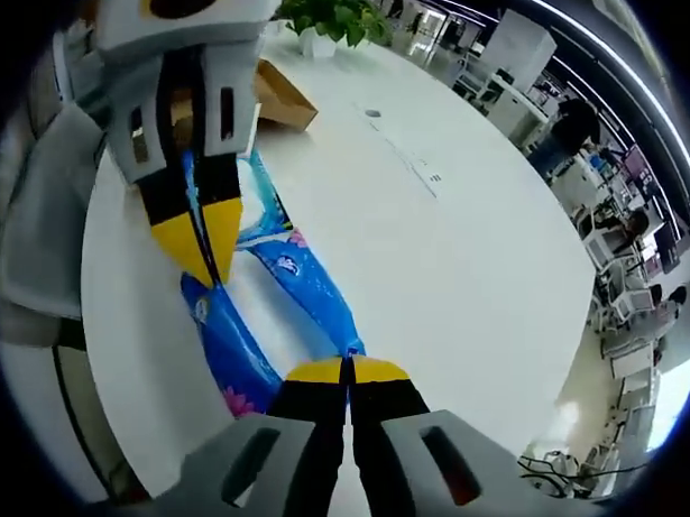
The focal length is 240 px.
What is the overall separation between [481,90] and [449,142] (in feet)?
9.297

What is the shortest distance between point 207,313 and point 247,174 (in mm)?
192

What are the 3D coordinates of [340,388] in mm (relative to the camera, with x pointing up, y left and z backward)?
(-49, 2, -79)

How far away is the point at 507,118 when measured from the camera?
196.5 cm

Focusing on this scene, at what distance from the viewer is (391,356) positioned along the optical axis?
0.232 metres

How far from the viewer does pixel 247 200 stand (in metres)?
0.236

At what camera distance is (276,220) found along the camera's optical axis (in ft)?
0.761

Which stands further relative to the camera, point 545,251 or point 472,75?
point 472,75

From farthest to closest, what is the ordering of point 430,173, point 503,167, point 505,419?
point 503,167
point 430,173
point 505,419

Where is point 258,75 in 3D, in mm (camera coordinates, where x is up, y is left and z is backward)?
(436, 209, -412)

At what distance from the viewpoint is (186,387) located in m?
0.168

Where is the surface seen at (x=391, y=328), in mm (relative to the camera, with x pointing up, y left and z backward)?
(-76, -50, -247)

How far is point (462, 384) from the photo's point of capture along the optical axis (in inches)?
9.08

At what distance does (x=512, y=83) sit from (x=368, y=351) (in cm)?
560.9

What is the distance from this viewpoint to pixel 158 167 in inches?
2.86

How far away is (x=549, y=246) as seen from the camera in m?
0.408

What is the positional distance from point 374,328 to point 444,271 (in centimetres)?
12.8

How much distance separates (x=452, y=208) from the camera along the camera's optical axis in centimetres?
35.9

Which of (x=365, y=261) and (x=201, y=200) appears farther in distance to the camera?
(x=365, y=261)

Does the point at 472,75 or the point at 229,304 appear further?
the point at 472,75

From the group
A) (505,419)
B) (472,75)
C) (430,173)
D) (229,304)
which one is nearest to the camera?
(229,304)

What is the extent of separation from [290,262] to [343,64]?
79.3cm

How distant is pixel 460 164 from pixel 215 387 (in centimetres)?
55.9
